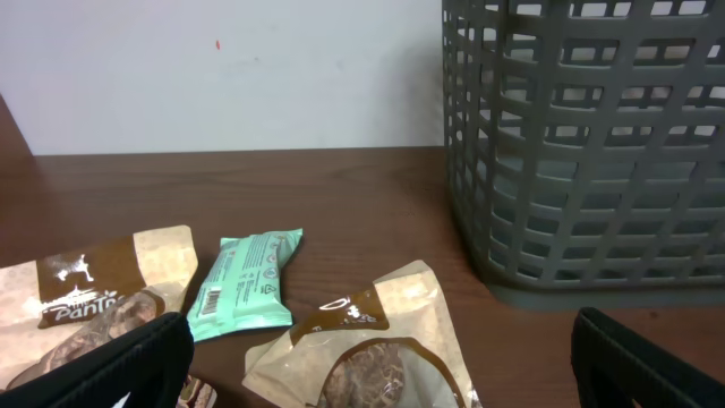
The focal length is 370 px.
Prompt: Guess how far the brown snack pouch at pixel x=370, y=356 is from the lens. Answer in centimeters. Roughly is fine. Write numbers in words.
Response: twenty-three centimetres

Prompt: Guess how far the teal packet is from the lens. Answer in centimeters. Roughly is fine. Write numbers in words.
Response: twenty-nine centimetres

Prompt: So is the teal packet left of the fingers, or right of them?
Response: left

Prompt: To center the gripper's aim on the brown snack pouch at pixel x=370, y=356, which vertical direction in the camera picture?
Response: down

